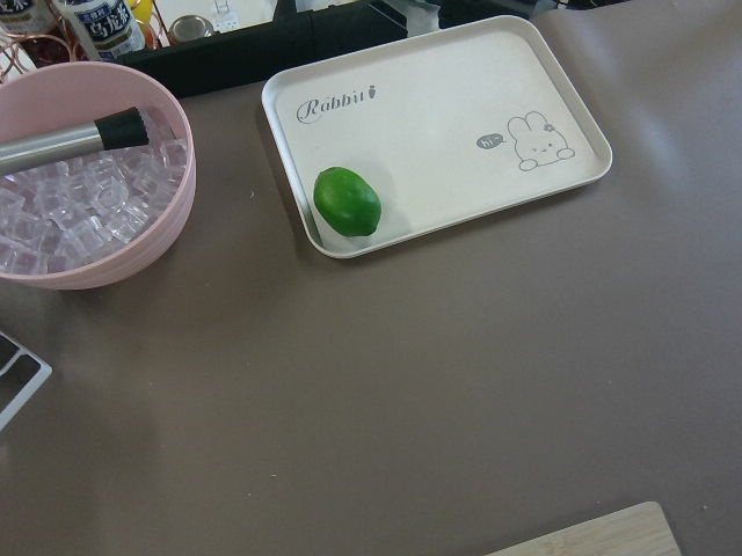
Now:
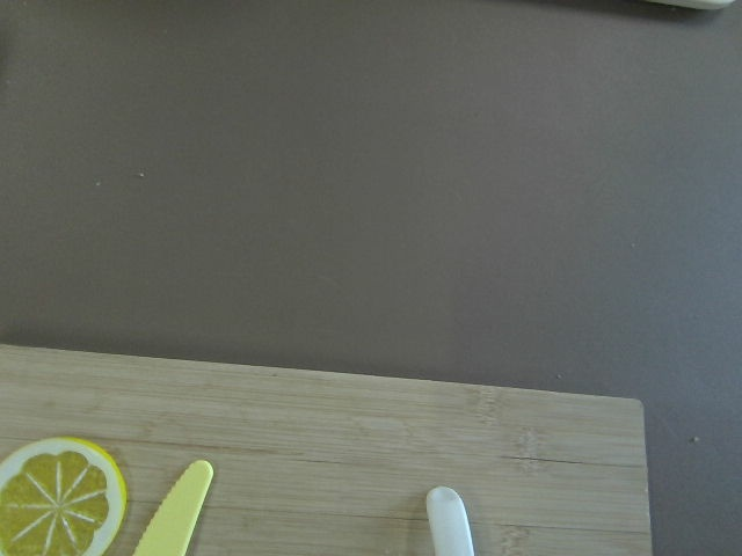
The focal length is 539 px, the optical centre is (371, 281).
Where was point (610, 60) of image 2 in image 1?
[541, 250]
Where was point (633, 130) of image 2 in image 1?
[576, 296]
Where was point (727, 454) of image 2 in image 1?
[730, 510]
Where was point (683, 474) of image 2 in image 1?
[706, 537]
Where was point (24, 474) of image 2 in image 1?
out of view
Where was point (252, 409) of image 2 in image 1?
out of view
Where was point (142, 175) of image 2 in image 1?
[274, 475]
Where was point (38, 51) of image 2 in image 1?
[171, 414]
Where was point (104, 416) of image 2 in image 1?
out of view
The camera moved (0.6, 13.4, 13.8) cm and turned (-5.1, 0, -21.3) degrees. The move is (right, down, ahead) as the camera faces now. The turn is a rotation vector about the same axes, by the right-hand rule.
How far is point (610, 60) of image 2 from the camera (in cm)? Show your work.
Match in image 1: (541, 250)
Lens distortion: small
With the camera's turn undone = (541, 250) rotated by (5.1, 0, 21.3) degrees = (550, 267)
Parallax in y = 267 - 60 = 207 px
Pixels from centre = 267 - 281 = -14 px
Depth = (focal length * move down - pixels from centre * move ahead) / parallax = (539 * 13.4 - (-14) * 13.8) / 207 = (7222.6 - (-193.2)) / 207 = 7415.8 / 207 = 35.8 cm
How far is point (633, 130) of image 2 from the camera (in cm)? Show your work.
Match in image 1: (576, 296)
Lens distortion: small
With the camera's turn undone = (576, 296) rotated by (5.1, 0, 21.3) degrees = (564, 322)
Parallax in y = 322 - 130 = 192 px
Pixels from centre = 322 - 281 = 41 px
Depth = (focal length * move down - pixels from centre * move ahead) / parallax = (539 * 13.4 - 41 * 13.8) / 192 = (7222.6 - 565.8) / 192 = 6656.8 / 192 = 34.7 cm
